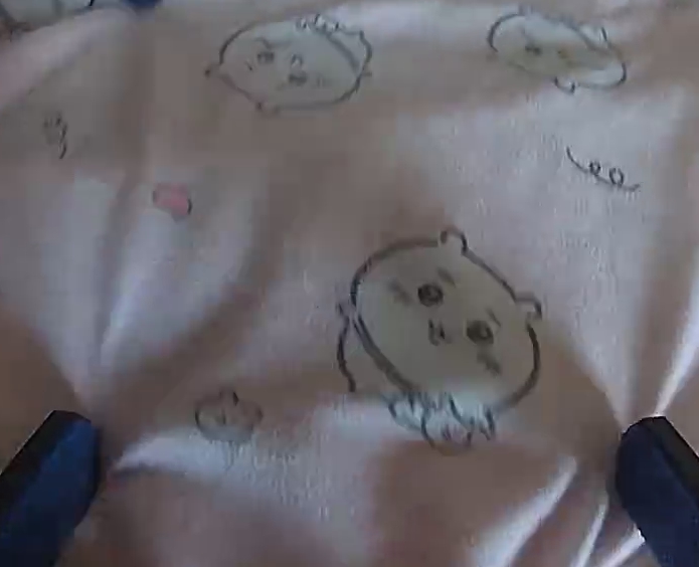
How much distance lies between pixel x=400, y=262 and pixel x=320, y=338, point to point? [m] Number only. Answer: 0.024
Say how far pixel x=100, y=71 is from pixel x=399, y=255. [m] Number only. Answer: 0.096
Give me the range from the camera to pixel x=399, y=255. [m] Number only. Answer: 0.133
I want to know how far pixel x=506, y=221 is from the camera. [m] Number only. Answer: 0.138
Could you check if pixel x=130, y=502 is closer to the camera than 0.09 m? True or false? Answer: False
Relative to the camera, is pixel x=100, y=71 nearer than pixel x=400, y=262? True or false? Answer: False
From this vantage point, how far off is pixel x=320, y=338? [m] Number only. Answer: 0.124
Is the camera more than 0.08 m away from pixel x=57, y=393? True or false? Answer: True
